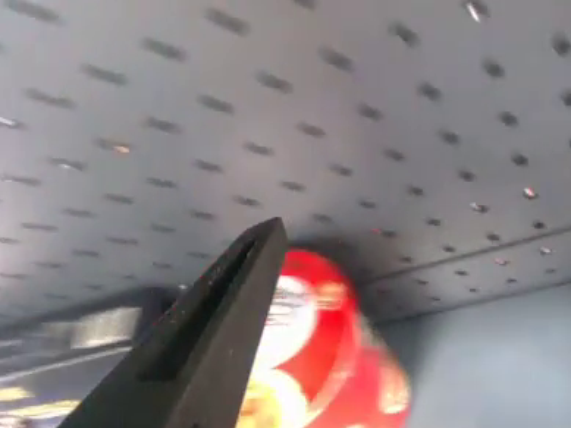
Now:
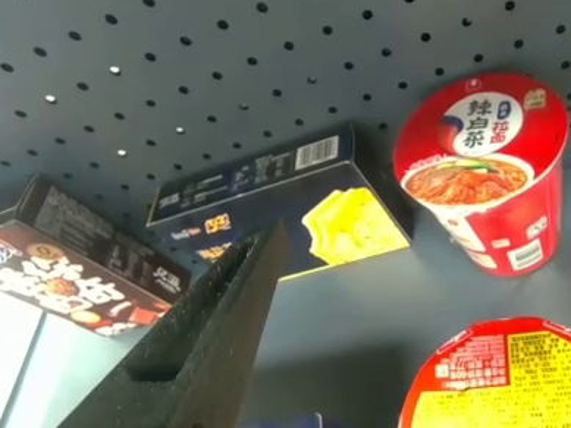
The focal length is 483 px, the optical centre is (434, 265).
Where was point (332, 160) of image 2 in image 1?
[118, 342]
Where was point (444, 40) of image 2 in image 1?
[227, 217]
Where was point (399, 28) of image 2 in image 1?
[166, 209]
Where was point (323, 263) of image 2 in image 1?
hidden
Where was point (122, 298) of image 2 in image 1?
out of view
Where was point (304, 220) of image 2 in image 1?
hidden
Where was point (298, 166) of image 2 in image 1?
[86, 343]
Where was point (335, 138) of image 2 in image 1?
[131, 309]
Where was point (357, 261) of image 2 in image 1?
hidden
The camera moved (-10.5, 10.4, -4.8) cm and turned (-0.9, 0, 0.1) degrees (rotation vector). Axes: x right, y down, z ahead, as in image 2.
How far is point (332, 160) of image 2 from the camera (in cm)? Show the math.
In image 1: (118, 342)
Lens distortion: small
Without the rotation = (118, 342) rotated by (0.9, 0, -0.1) degrees = (119, 335)
Parallax in x = 119 − 332 = -213 px
Pixels from centre = 119 − 434 = -315 px
Depth = (focal length × move right − pixels from centre × move ahead) / parallax = (483 × (-10.5) − (-315) × (-4.8)) / (-213) = (-5071.5 − 1512) / (-213) = -6583.5 / (-213) = 30.9 cm
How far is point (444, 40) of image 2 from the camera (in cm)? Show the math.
In image 1: (227, 217)
Lens distortion: small
Without the rotation = (227, 217) rotated by (0.9, 0, -0.1) degrees = (227, 210)
Parallax in x = 227 − 444 = -217 px
Pixels from centre = 227 − 434 = -207 px
Depth = (focal length × move right − pixels from centre × move ahead) / parallax = (483 × (-10.5) − (-207) × (-4.8)) / (-217) = (-5071.5 − 993.6) / (-217) = -6065.1 / (-217) = 27.9 cm
